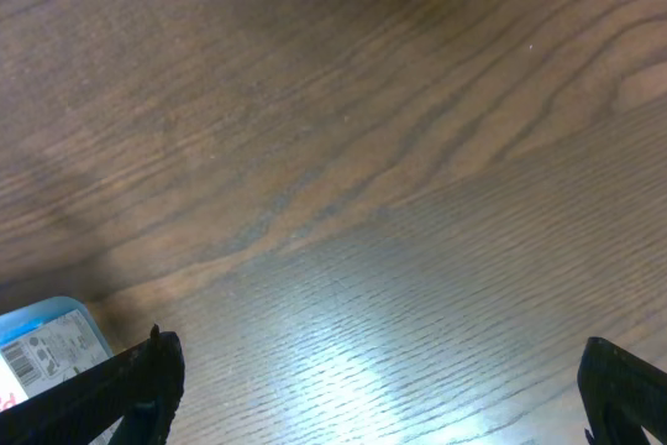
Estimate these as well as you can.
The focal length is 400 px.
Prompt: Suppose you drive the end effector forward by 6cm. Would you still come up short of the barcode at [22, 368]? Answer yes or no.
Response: yes

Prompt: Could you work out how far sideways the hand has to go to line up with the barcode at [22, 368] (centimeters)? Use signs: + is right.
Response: -18.7

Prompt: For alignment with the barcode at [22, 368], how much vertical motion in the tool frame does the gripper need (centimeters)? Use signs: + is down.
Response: 8.5

